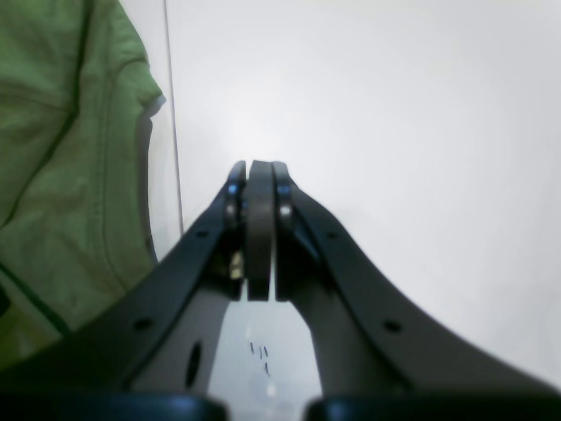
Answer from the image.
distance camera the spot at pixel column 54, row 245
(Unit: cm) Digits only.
14.1
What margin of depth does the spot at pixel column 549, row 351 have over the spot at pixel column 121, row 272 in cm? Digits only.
2.5
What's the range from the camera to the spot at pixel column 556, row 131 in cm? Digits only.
17.2
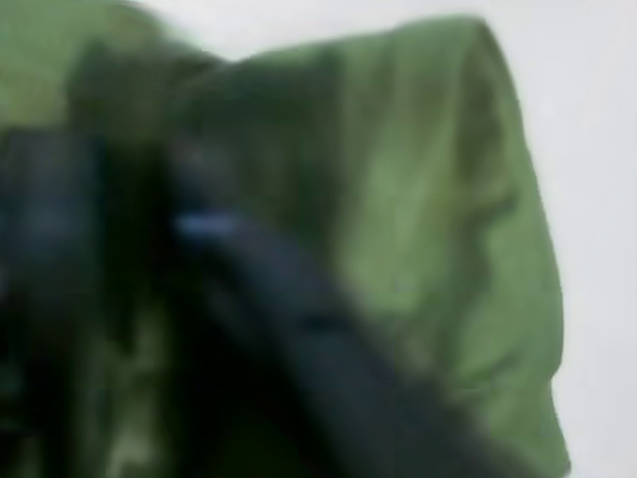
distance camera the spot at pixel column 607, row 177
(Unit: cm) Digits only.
14.6
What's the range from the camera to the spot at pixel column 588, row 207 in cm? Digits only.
14.7
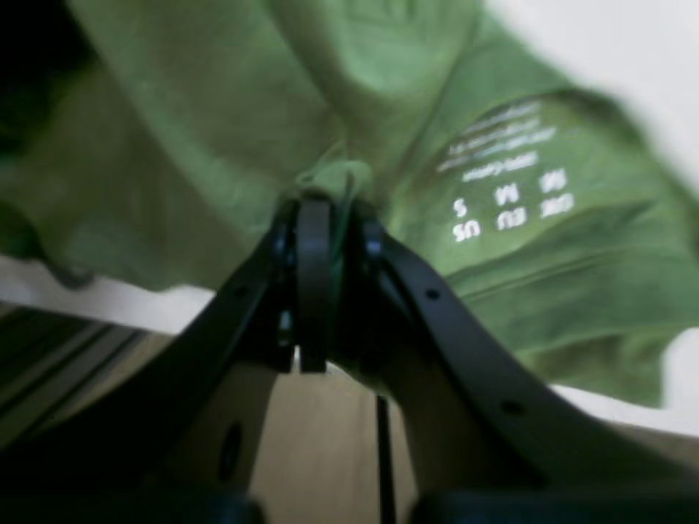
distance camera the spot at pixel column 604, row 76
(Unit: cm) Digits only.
13.1
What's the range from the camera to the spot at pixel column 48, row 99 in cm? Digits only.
13.7
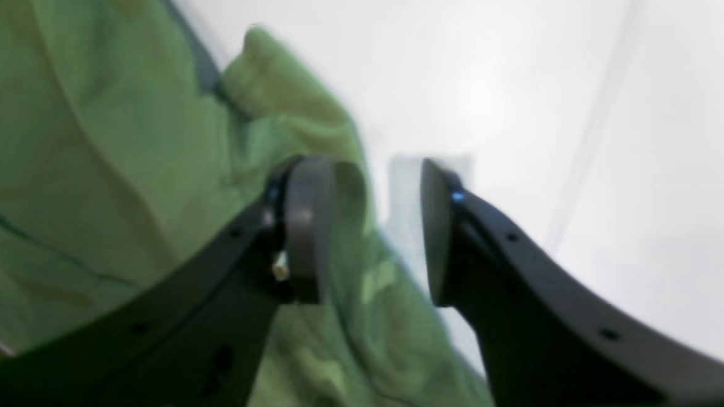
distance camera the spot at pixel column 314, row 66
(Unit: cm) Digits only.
15.1
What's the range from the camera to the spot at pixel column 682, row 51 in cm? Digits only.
12.2
